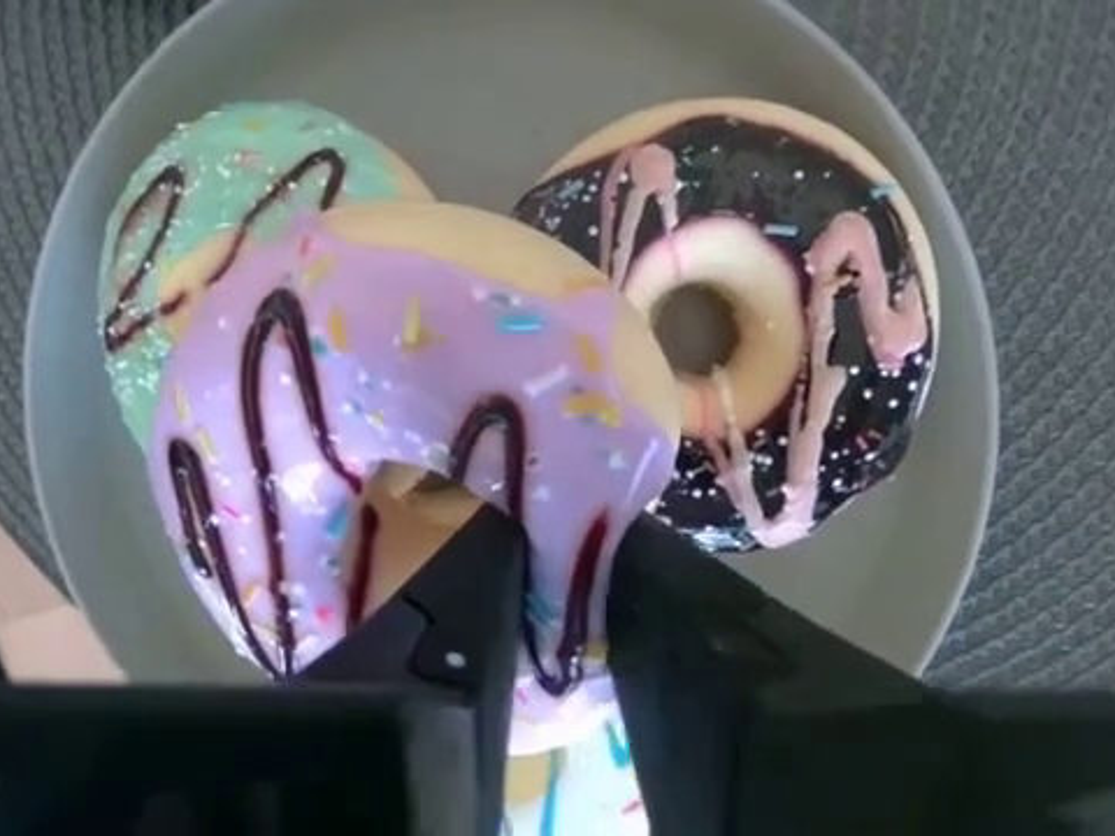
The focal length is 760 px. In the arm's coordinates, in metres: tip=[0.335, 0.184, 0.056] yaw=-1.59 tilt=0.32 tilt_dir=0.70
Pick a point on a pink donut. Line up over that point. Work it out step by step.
Pink donut: at (414, 442)
Where the gripper would land: (568, 547)
Offset right in the picture ≈ -0.018 m
Offset up in the picture ≈ 0.017 m
Picture right, in the arm's axes = (cos(yaw), sin(yaw)) = (cos(-1.59), sin(-1.59)) = (-0.019, -1.000)
Picture up, in the arm's axes = (-sin(yaw), cos(yaw)) = (1.000, -0.019)
Move = offset right × picture right + offset up × picture up = -0.018 × (-0.019, -1.000) + 0.017 × (1.000, -0.019) = (0.017, 0.018) m
New position = tip + move = (0.335, 0.184) + (0.017, 0.018) = (0.352, 0.202) m
Length of the move = √(0.017² + 0.018²) = 0.025 m
Lined up before moving (within 0.02 m)? 0.025 ≥ 0.02, so no
